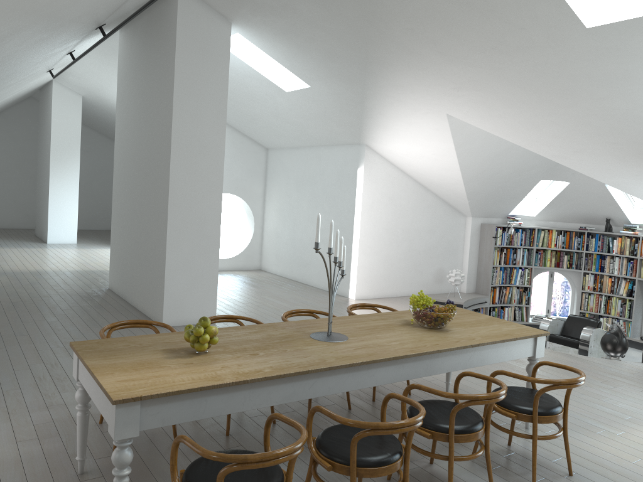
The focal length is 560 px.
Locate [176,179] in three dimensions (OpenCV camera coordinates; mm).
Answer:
(-1765, -551, 6788)

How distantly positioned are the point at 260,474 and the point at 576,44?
4.27 metres

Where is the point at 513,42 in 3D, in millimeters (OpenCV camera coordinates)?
(1764, -1663, 5101)

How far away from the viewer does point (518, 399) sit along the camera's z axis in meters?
3.73

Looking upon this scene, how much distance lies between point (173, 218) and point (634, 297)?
831 cm

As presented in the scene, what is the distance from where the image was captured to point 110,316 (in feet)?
23.6

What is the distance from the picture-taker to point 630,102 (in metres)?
5.24

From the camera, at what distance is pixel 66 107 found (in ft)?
46.5

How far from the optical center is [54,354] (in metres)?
5.55

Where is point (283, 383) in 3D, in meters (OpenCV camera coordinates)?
(-0.21, 0.88, 3.07)

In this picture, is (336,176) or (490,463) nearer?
(490,463)

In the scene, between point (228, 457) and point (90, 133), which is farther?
point (90, 133)

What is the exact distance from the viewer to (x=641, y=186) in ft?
22.1

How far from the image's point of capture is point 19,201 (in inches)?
684

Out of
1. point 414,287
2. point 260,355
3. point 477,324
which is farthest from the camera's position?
point 414,287

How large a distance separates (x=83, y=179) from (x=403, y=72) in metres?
14.8

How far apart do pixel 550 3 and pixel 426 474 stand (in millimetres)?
3667

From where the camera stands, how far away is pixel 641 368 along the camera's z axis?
6.40 m

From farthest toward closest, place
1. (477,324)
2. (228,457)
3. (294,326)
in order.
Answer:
(477,324) → (294,326) → (228,457)

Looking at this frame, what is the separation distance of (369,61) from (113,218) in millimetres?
4851

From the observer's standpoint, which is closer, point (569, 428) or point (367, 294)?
point (569, 428)

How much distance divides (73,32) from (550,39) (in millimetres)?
4713

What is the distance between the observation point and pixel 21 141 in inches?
680
